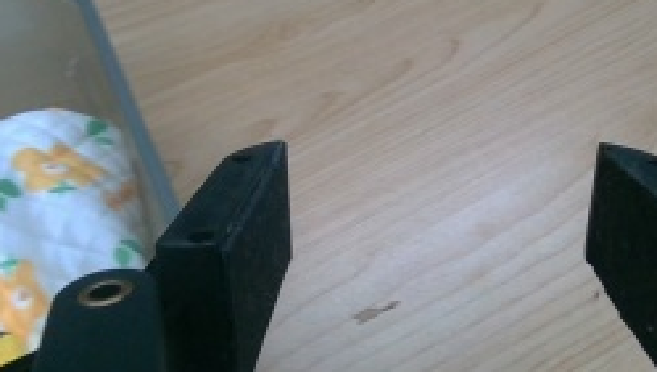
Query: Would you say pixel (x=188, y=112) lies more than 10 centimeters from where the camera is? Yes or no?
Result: Yes.
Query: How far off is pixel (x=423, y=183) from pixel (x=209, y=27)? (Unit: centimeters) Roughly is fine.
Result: About 16 centimeters.
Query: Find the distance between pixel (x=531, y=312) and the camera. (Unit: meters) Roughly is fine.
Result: About 0.23 meters.
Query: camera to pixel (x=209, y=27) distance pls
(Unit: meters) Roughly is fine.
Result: About 0.34 meters.
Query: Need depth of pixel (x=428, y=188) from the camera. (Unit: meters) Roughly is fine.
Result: About 0.26 meters.
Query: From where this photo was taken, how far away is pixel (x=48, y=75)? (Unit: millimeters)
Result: About 267 millimeters.
